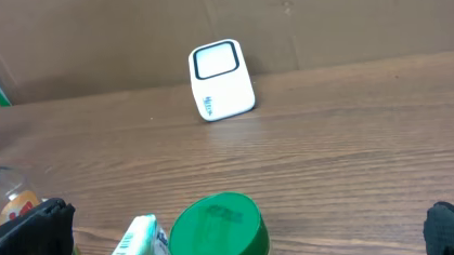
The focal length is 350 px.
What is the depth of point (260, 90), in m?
0.62
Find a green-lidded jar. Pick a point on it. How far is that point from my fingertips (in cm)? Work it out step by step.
Where the fingertips would meet: at (257, 219), depth: about 9.5 cm
Green-lidded jar: at (221, 250), depth: about 21.9 cm
Ahead = object depth - fingertip depth = 21.9 - 9.5 = 12.4 cm
Right of the fingertips: about -2.3 cm
Down from the fingertips: about 6.5 cm
Total distance = sqrt(ahead^2 + right^2 + down^2) = sqrt(12.4^2 + (-2.3)^2 + 6.5^2) = 14.2 cm
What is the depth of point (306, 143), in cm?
44.1
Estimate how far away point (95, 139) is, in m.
0.60
